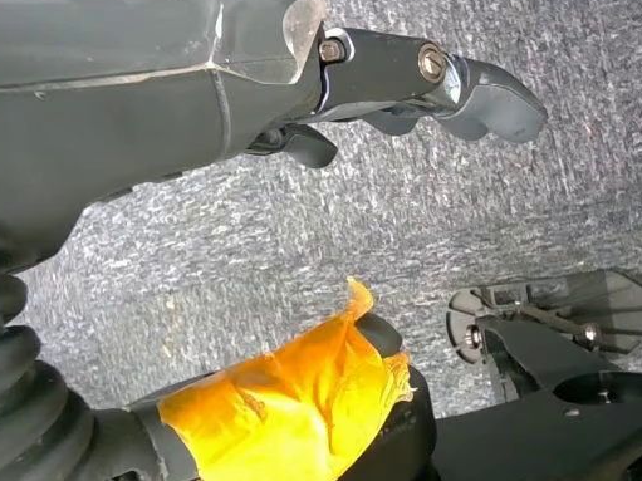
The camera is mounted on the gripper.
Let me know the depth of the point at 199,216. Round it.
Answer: 30in
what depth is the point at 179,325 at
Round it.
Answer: 32in
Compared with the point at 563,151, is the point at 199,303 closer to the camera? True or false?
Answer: False
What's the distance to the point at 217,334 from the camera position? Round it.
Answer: 30in
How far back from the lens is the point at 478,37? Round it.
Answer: 21in
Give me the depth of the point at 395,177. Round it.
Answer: 23in
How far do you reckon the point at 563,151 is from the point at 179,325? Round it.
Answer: 23in
